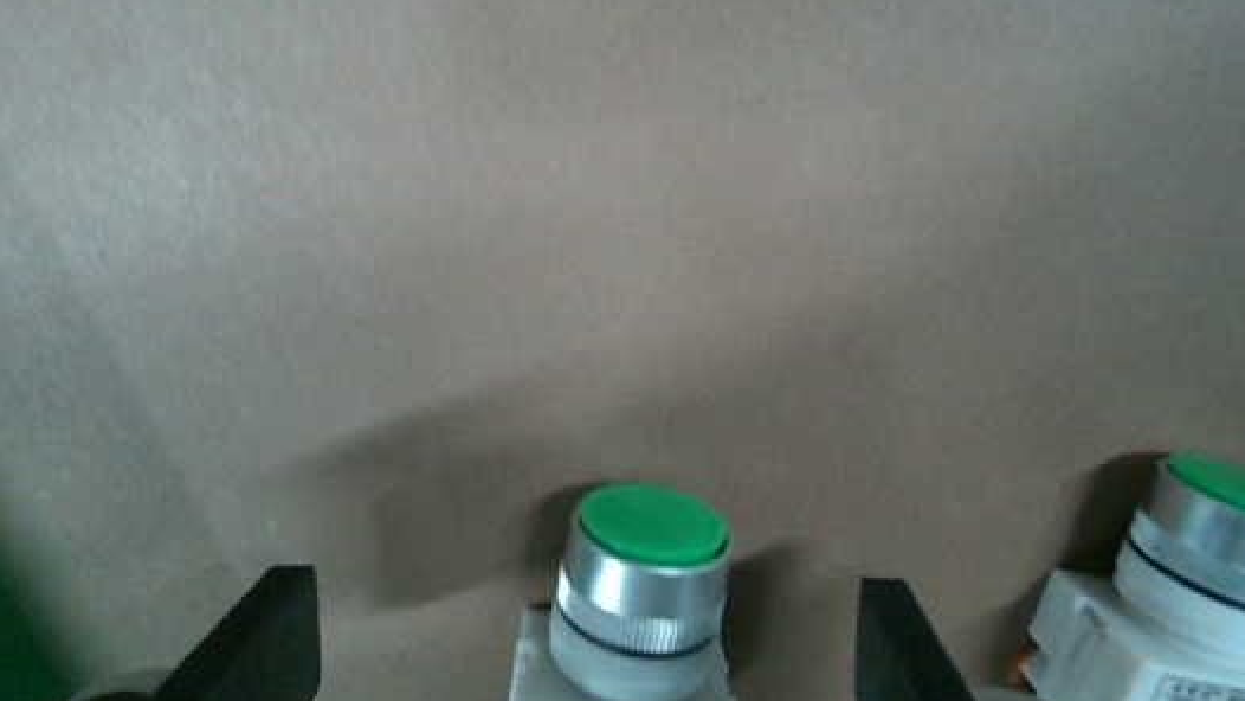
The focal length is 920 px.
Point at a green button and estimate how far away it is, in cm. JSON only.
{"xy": [652, 524], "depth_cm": 14.6}
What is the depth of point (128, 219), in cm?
14.5
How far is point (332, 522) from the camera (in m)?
0.159
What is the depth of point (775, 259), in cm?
15.3
